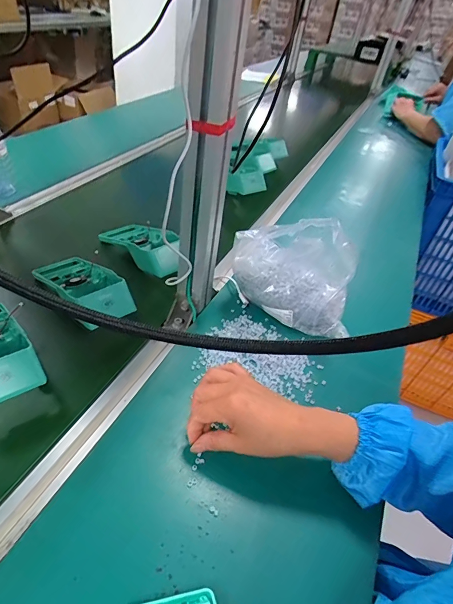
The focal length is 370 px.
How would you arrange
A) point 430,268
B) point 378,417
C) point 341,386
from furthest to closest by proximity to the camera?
point 430,268
point 341,386
point 378,417

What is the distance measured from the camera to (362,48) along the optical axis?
7.703 feet

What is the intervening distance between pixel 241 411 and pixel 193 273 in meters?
0.234

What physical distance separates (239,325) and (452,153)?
916mm

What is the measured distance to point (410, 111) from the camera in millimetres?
1675

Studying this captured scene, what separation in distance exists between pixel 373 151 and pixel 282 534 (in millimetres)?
1527

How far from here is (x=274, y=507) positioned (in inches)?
13.95

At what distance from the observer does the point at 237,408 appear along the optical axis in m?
0.344

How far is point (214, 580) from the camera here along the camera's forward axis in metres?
0.291

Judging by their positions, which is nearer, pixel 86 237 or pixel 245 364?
pixel 245 364

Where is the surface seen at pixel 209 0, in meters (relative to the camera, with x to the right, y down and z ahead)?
(-0.016, -0.254, 0.352)

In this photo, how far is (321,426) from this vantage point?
1.155ft

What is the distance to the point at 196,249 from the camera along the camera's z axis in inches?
19.75

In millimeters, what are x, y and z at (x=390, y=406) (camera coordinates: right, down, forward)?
(167, 109, 374)

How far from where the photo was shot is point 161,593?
27.7 cm

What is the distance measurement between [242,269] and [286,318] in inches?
3.92

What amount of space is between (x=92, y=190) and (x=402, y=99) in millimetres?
1447

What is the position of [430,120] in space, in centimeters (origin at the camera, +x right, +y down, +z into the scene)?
(76.3, -66.3, 153.5)

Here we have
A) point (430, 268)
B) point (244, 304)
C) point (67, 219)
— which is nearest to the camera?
point (244, 304)

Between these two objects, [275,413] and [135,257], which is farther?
[135,257]

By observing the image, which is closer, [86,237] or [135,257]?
[135,257]

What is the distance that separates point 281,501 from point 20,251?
0.632 m

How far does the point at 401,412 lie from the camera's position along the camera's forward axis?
0.366 meters
